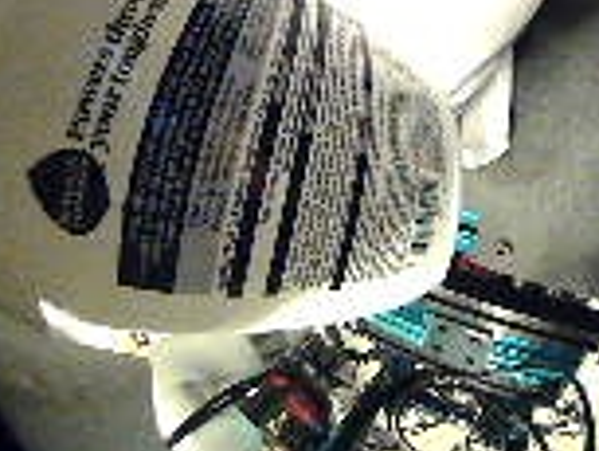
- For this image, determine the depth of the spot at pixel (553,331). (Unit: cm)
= 25.4
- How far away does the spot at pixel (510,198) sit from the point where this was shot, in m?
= 0.164
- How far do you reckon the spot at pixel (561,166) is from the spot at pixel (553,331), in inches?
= 9.5
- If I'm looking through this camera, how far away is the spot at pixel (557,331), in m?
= 0.250
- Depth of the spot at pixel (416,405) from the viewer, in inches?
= 26.2
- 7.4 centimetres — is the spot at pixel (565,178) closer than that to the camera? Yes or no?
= No.
